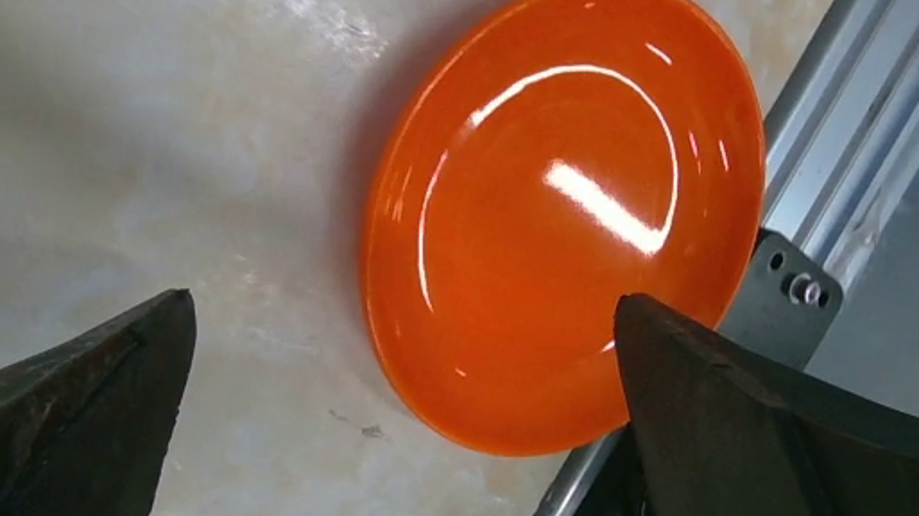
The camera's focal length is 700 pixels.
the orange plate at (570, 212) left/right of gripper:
right
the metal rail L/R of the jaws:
right
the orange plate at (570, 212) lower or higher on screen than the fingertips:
higher
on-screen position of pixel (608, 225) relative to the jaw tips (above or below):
above
